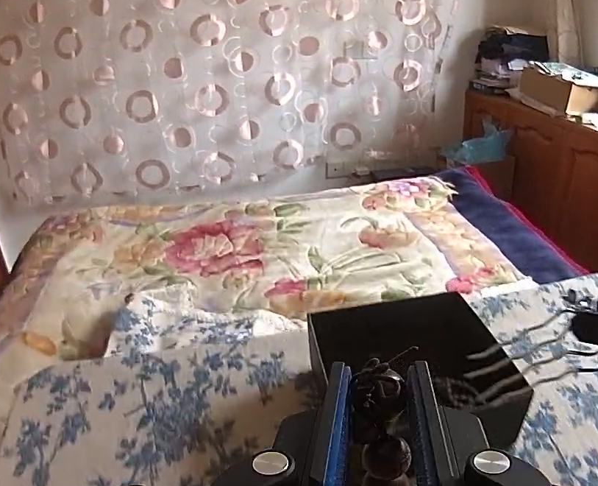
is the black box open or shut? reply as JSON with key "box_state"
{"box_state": "open"}

Which is the closer of the two, the spot at pixel (560, 204) or the spot at pixel (403, 22)? Answer in a sentence.
Of the spot at pixel (403, 22) and the spot at pixel (560, 204), the one nearer the lens is the spot at pixel (560, 204).

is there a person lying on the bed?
No, nobody's there

What's the camera's distance to the spot at pixel (543, 9)? Use metres. Roughly is fine. Tell me briefly.
The spot at pixel (543, 9) sits 1.9 meters from the camera.

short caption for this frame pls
Gripper over floral bedding in a bedroom

Which sits closer to the camera, the spot at pixel (215, 121) or the blue floral bedspread at pixel (146, 425), in this frame? Answer in a sentence.
Checking the spot at pixel (215, 121) against the blue floral bedspread at pixel (146, 425), the one with less depth is the blue floral bedspread at pixel (146, 425).

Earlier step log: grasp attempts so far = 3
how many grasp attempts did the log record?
3 attempts

